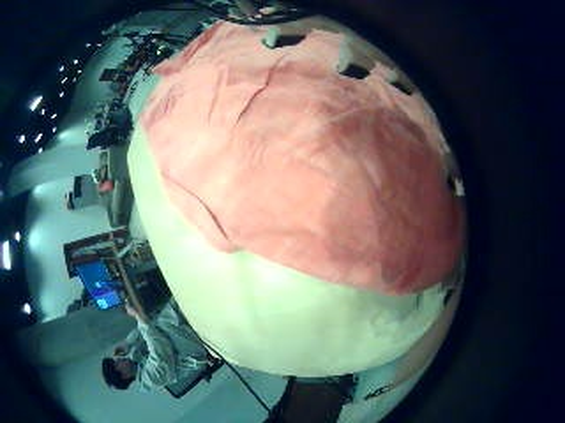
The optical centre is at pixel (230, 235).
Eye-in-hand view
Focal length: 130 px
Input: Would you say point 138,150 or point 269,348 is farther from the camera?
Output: Point 138,150
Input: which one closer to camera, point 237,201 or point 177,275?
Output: Point 237,201
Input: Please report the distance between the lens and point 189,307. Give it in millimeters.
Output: 288 mm
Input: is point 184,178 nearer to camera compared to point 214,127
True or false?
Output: False
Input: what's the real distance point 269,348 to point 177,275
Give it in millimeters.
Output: 234 mm
